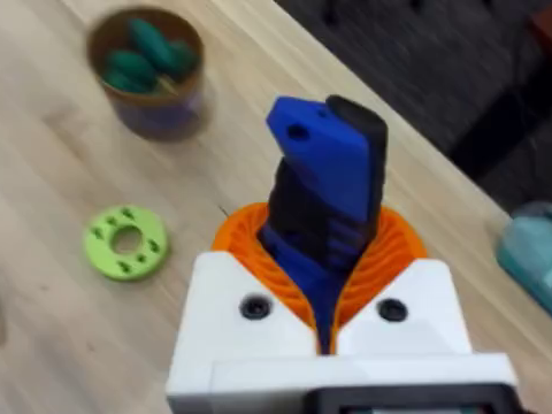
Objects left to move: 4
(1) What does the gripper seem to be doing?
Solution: It seems to be holding a blue and black object above the table.
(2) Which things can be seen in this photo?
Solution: Gripper, blue and black object, green piece, cup with dark green items, teal object, wooden table
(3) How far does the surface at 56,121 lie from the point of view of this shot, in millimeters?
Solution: Depth: 580 mm.
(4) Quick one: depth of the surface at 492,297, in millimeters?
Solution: Approximately 574 mm.
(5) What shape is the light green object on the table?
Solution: A flat ring
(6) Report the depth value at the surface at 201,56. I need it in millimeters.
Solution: It's roughly 534 mm from the lens.
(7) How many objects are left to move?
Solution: There are 4 objects left to move.
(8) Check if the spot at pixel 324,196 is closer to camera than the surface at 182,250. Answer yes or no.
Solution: Yes.
